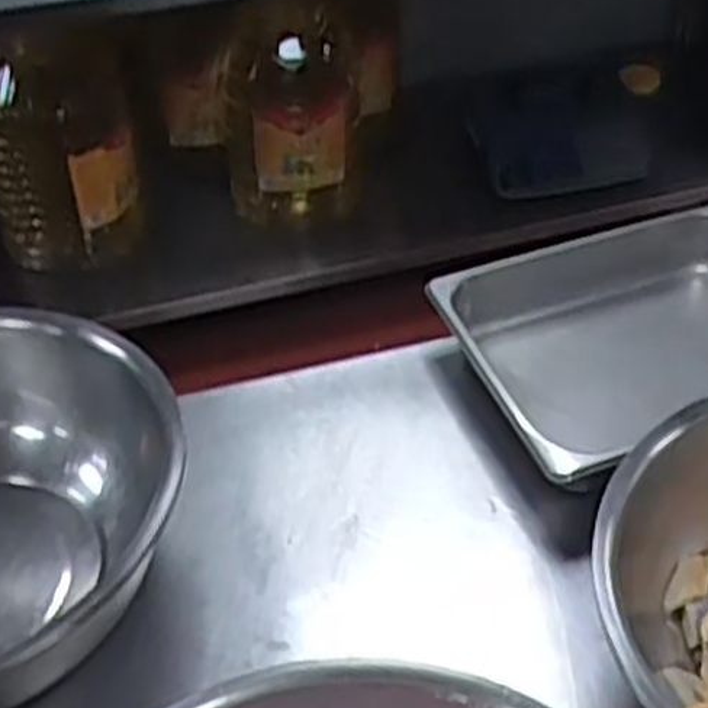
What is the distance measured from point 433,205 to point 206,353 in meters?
0.454

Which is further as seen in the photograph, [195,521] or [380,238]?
[380,238]

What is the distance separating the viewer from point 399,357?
96.1cm

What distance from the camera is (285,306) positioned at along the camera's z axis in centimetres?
166.6

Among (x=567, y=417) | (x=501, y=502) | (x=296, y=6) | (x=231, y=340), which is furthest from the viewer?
(x=231, y=340)

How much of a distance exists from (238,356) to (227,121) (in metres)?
0.350

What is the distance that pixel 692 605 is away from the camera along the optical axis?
766mm

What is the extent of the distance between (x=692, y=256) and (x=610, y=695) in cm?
48.0

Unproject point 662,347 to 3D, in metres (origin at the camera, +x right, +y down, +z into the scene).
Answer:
(0.295, -0.006, 1.057)

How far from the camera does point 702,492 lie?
2.730ft

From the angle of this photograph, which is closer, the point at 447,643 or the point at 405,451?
the point at 447,643

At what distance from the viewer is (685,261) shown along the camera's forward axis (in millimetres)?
1063

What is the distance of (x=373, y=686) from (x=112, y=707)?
0.774 feet

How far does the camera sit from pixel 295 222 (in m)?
1.783

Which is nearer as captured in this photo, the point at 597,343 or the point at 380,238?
the point at 597,343

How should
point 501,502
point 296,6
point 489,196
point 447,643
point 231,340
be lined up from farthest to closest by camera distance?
point 489,196 > point 231,340 > point 296,6 > point 501,502 > point 447,643

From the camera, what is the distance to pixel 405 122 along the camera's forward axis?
5.769ft

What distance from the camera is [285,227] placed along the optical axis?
1.793 meters

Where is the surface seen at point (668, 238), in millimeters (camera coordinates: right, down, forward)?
(300, -110, 1056)

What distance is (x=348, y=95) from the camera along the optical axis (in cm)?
163.0

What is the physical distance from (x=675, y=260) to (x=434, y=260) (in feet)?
2.789

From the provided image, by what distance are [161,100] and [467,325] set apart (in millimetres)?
878

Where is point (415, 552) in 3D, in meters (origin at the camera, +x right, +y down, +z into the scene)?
(0.046, 0.149, 0.839)
